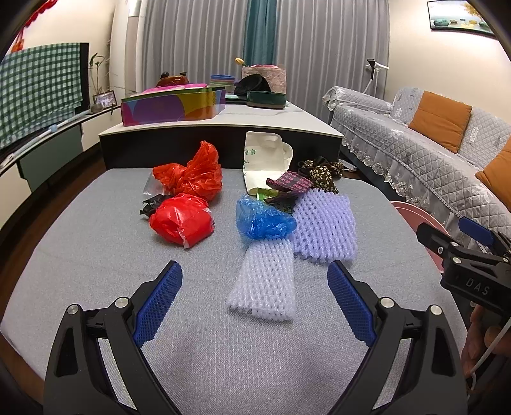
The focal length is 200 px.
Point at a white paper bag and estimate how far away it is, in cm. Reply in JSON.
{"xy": [264, 163], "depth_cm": 38.5}
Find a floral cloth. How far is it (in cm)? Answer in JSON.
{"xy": [323, 170], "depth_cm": 33.2}
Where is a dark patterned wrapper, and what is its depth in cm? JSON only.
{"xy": [288, 184], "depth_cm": 30.8}
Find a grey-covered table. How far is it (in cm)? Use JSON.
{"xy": [96, 249], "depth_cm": 20.8}
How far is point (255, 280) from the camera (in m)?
0.178
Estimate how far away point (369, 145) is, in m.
0.999
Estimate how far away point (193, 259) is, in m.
0.222
